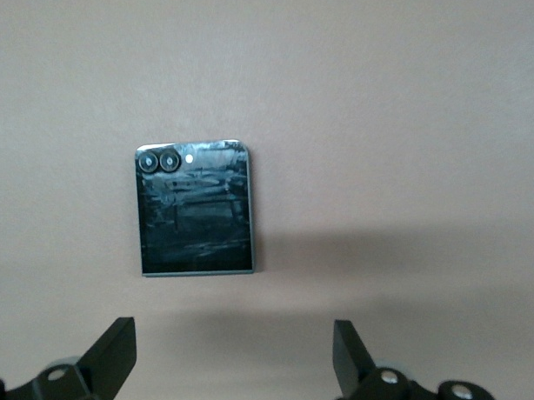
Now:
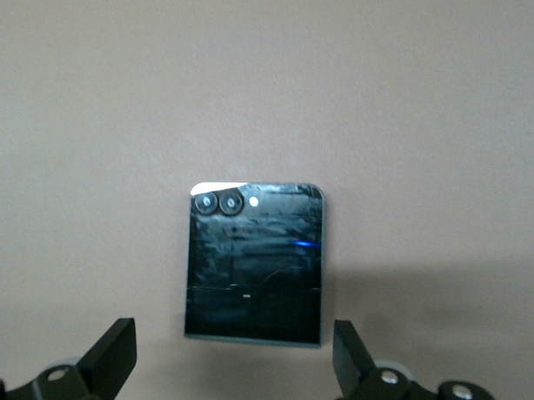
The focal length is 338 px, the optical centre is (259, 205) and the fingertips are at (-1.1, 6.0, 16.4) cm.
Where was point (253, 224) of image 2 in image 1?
[190, 178]
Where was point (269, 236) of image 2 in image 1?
[204, 186]
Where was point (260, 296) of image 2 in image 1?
[202, 236]
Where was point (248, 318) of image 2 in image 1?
[193, 255]
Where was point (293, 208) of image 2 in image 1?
[222, 161]
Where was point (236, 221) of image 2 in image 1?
[175, 176]
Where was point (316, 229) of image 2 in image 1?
[242, 177]
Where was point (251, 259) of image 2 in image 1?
[191, 207]
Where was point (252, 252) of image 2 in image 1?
[192, 201]
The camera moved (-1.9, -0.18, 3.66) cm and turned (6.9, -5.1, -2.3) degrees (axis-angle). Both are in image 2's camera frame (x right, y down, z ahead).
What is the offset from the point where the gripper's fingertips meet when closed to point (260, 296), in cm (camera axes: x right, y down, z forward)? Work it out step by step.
Same point in image 1: (202, 236)
Lens distortion: small
With the camera's turn undone = (202, 236) rotated by (-6.9, 5.1, 2.3) degrees = (230, 275)
Disparity in x = 230 - 260 = -30 px
Pixels from centre = 230 - 259 = -29 px
Depth = (focal length * move right - pixels from centre * move ahead) / disparity = (338 * (-1.9) - (-29) * 3.66) / (-30) = (-642.2 - (-106.14)) / (-30) = -536.06 / (-30) = 17.9 cm
Right of the camera = (x - centre x) * depth / focal length = (260 - 259) * 17.9 / 338 = 0.1 cm
Down from the camera = (y - centre y) * depth / focal length = (296 - 205) * 17.9 / 338 = 4.8 cm
From the fingertips = (right, down, depth) - fingertips = (0.1, 4.8, 17.9) - (-1.1, 6.0, 16.4) = (1.2, -1.2, 1.5) cm
Between the fingers? no
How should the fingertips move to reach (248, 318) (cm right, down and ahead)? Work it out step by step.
Same point in image 1: (193, 255)
Lens distortion: small
With the camera's turn undone = (193, 255) rotated by (-6.9, 5.1, 2.3) degrees = (220, 294)
Disparity in x = 220 - 248 = -28 px
Pixels from centre = 220 - 259 = -39 px
Depth = (focal length * move right - pixels from centre * move ahead) / disparity = (338 * (-1.9) - (-39) * 3.66) / (-28) = (-642.2 - (-142.74)) / (-28) = -499.46 / (-28) = 17.8 cm
Right of the camera = (x - centre x) * depth / focal length = (248 - 259) * 17.8 / 338 = -0.6 cm
Down from the camera = (y - centre y) * depth / focal length = (318 - 205) * 17.8 / 338 = 6.0 cm
From the fingertips = (right, down, depth) - fingertips = (-0.6, 6.0, 17.8) - (-1.1, 6.0, 16.4) = (0.5, 0.0, 1.4) cm
Between the fingers? maybe
